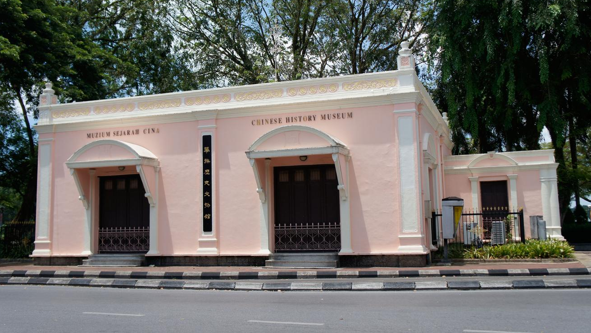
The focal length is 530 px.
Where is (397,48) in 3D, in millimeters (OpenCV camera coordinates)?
(5060, -5794, 26382)

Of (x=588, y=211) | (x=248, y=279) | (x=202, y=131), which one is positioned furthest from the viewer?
(x=588, y=211)

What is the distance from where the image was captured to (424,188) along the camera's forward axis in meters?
15.1

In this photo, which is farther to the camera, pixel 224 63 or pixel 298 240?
pixel 224 63

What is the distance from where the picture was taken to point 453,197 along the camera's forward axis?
14.8 meters

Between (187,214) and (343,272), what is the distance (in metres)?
5.26

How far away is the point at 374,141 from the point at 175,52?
16.6 metres

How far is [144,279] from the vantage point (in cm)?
1379

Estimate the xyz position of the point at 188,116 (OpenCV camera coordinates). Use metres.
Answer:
(-3.19, -1.48, 15.91)

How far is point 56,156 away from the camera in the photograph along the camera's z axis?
17.2m

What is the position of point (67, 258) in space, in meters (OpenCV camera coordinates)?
(-7.12, 2.87, 16.63)

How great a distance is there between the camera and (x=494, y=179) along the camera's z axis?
1912 cm

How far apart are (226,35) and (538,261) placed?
1897cm

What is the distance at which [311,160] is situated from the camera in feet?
50.2

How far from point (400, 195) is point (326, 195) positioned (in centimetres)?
225

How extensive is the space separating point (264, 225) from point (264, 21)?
1639 cm

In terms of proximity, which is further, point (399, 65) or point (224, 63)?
point (224, 63)

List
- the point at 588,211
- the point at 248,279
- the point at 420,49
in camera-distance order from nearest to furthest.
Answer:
the point at 248,279, the point at 420,49, the point at 588,211

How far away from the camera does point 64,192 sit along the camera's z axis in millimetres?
16959

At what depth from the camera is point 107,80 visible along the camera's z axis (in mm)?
25333

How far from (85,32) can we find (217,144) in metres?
15.0

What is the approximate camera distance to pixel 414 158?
1388cm
